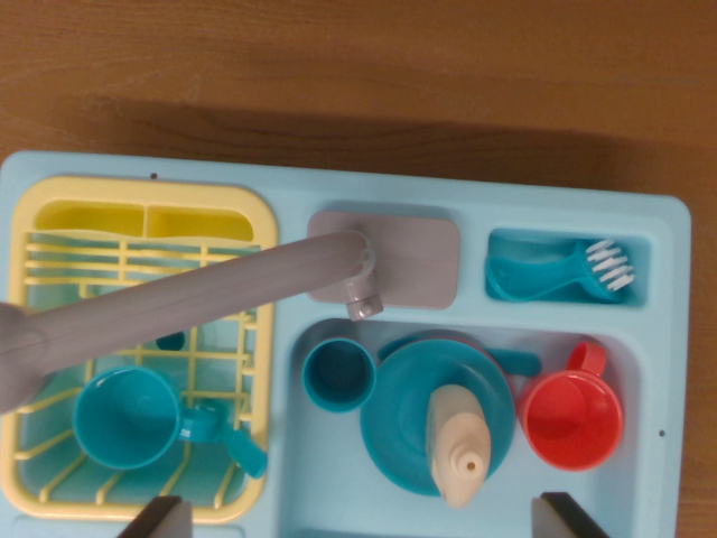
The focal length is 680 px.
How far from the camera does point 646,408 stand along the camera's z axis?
1.801ft

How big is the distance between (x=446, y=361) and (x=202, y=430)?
8.33 inches

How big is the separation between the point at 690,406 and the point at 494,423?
0.707ft

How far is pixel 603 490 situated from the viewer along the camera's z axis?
59.7 centimetres

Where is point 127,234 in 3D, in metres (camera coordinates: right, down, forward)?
(-0.187, -0.033, 0.546)

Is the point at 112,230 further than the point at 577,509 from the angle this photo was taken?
Yes

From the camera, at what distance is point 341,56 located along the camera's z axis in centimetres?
66.3

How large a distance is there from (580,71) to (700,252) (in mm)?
210

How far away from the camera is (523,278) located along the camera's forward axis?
560 mm

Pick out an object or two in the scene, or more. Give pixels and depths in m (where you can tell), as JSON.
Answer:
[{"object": "detergent bottle", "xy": [456, 443], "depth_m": 0.483}, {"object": "sink basin", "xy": [326, 471], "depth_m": 0.599}, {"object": "teal cup", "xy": [340, 373], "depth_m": 0.587}, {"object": "grey faucet", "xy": [202, 303]}, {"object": "teal plate", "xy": [398, 437], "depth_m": 0.591}, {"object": "red mug", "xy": [571, 418], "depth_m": 0.600}]

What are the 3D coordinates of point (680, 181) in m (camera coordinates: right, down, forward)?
(0.307, -0.093, 0.669)

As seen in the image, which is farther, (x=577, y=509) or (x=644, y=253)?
(x=644, y=253)

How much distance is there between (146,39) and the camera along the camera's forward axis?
65.8cm

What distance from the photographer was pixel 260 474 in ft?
1.624

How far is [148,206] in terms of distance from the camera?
0.525 meters

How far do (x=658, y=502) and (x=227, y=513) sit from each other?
333mm

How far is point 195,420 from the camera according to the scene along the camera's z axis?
555 mm
